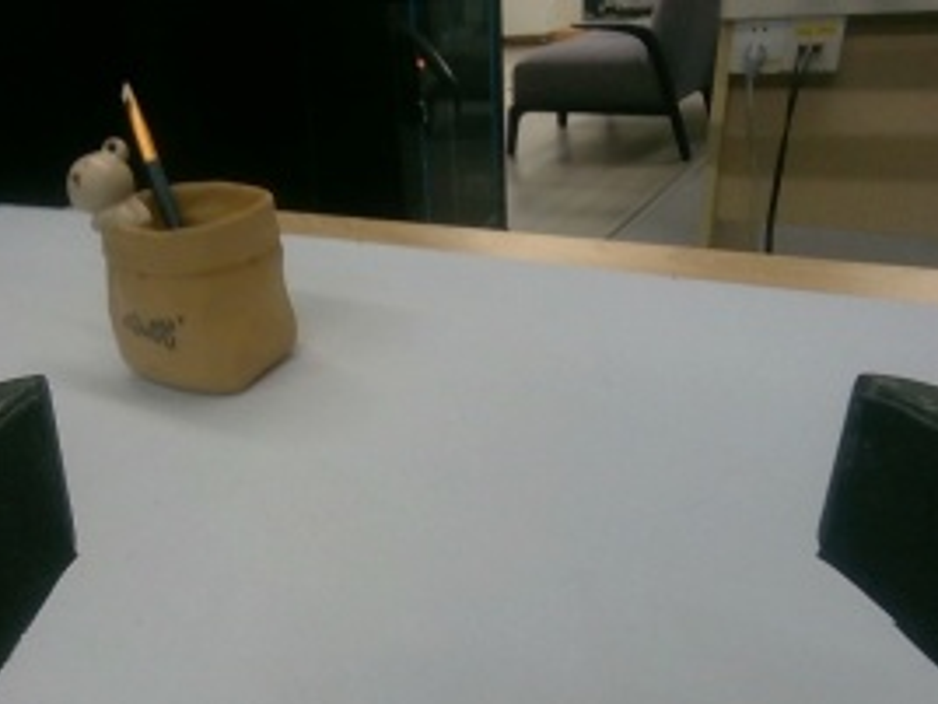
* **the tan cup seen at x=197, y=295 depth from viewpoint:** 12.4 inches
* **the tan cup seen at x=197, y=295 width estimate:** 3.0 inches
